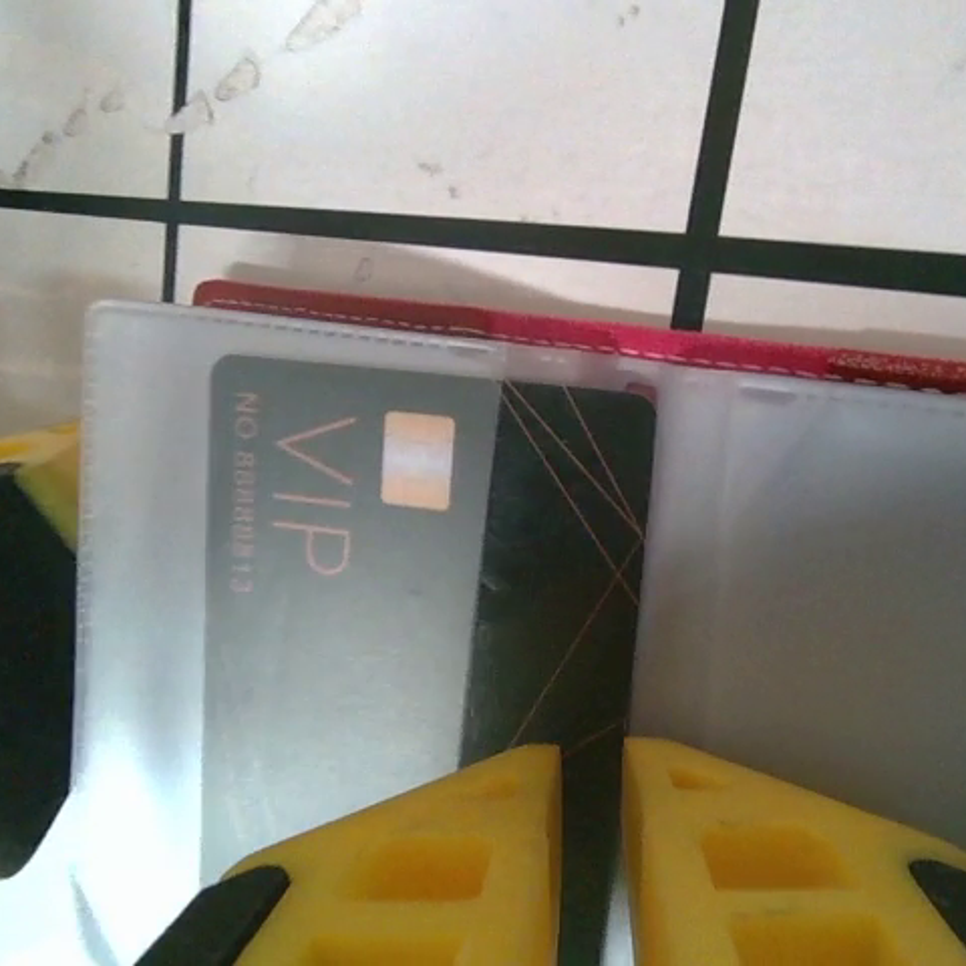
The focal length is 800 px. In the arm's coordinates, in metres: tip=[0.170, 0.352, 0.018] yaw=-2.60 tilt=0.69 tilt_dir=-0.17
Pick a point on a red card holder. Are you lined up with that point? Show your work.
Red card holder: pixel (938, 363)
Going straight down, the gripper lands at: (592, 784)
Error right in the picture ≈ 0.036 m
Error up in the picture ≈ 0.047 m
Picture right, in the arm's axes = (cos(yaw), sin(yaw)) = (cos(-2.60), sin(-2.60)) = (-0.857, -0.516)
Picture up, in the arm's axes = (-sin(yaw), cos(yaw)) = (0.516, -0.857)
Move = error right × picture right + error up × picture up = 0.036 × (-0.857, -0.516) + 0.047 × (0.516, -0.857) = (-0.007, -0.059) m
Target = tip + move = (0.170, 0.352) + (-0.007, -0.059) = (0.163, 0.293) m
Length of the move = √((-0.007)² + (-0.059)²) = 0.059 m
Lined up (within 0.02 m)? 0.059 ≥ 0.02, so no
